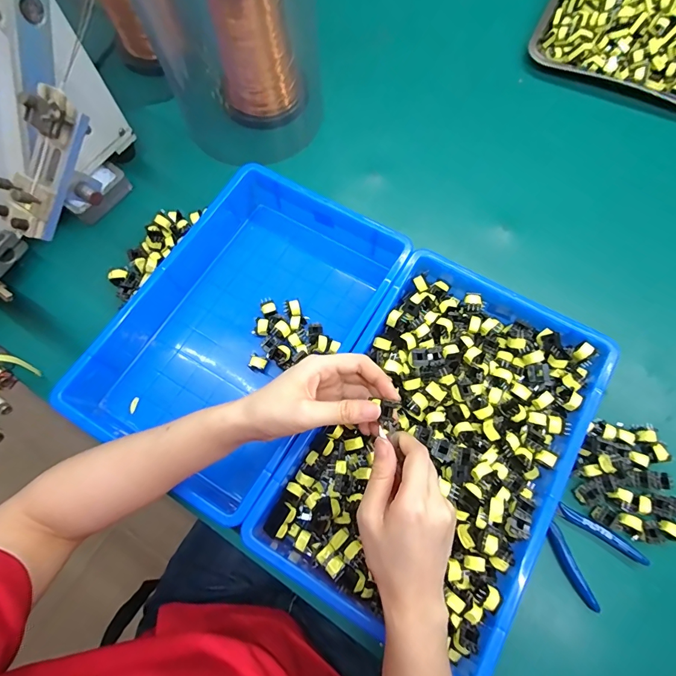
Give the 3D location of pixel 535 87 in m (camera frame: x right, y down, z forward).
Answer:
(0.306, -0.386, 0.614)

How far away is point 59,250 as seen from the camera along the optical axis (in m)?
0.54

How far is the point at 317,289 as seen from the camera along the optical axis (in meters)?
0.51

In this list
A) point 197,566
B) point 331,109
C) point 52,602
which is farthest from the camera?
point 52,602

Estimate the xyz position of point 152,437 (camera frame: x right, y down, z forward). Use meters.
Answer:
(-0.157, 0.085, 0.324)

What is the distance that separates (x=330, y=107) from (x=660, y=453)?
24.34 inches

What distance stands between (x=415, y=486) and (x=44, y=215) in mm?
409

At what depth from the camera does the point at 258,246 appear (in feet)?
1.76

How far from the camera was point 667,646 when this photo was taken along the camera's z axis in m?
0.49

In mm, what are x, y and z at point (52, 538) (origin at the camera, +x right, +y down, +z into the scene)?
(-237, 168, 313)

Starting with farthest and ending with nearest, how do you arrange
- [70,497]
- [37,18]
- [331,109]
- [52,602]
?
1. [52,602]
2. [331,109]
3. [37,18]
4. [70,497]

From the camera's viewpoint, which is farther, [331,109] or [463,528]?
[331,109]

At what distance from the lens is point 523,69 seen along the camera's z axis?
62.2cm

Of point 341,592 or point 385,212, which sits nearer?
point 341,592

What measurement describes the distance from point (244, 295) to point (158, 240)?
0.437 ft

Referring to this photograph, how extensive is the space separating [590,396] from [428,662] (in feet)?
0.94

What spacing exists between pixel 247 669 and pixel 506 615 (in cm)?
24.2

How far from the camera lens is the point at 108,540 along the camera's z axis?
3.477 feet

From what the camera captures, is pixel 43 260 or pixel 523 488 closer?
pixel 523 488

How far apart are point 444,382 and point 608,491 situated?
20.7cm

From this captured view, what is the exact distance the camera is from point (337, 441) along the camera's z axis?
0.40m

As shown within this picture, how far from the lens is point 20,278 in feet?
1.69

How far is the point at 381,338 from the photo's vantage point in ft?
1.41
